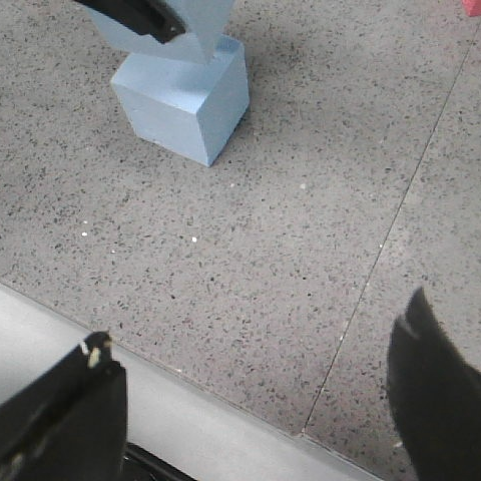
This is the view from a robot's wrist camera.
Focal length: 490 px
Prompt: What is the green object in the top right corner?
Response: The object in the top right corner is red, not green, and too little of it shows to say what it is.

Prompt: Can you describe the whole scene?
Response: Two light blue, box-shaped blocks are near the top left, one above the other, on a grey speckled surface, with a black tool-like part by the upper one. Blurry dark gripper fingers show at the bottom left and right, and a bit of something red is in the top right corner. A smooth, pale silvery strip runs along the lower left edge of the surface.

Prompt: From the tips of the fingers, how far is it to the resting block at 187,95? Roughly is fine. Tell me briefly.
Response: Around 210 mm, I'd say.

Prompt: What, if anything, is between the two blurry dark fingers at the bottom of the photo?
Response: Nothing, they're empty.

